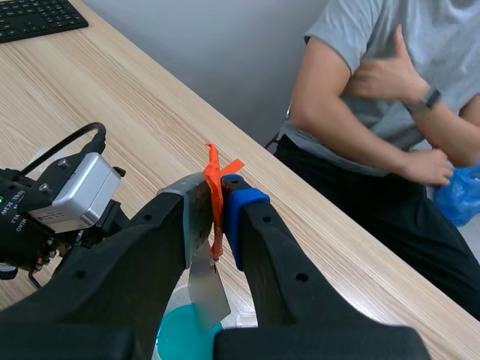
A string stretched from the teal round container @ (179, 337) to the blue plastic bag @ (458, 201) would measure 182.2 cm.
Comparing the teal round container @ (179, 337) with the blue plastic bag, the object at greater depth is the blue plastic bag.
